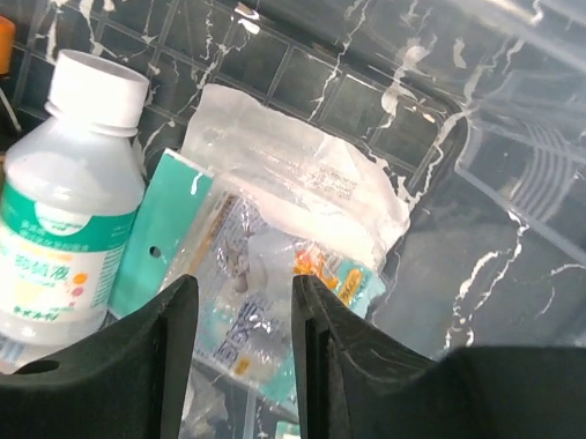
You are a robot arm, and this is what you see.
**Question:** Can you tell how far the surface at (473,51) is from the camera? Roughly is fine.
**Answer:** 17 centimetres

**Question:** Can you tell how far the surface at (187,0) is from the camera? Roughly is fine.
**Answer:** 16 centimetres

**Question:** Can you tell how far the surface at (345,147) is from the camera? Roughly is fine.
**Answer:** 18 centimetres

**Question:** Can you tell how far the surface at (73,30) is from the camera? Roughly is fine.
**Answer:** 16 centimetres

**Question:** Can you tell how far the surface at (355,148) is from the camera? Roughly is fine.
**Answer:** 18 centimetres

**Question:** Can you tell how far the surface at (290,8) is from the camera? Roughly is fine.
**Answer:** 16 centimetres

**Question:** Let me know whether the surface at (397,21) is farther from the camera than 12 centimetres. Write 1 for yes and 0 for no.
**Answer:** 1

